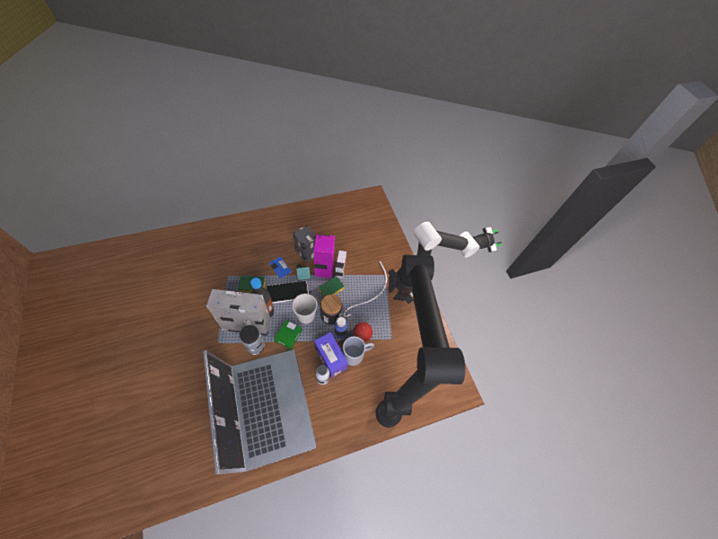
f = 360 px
The z-distance from the camera to the box @ (x=324, y=255) is 1.3 m.
The direct distance between point (x=416, y=425) and the card @ (x=280, y=267) works out to 0.8 m.
The distance from the camera to the card @ (x=280, y=267) is 1.4 m.
In this image, the depth of the mug @ (x=355, y=349) is roughly 1.3 m.
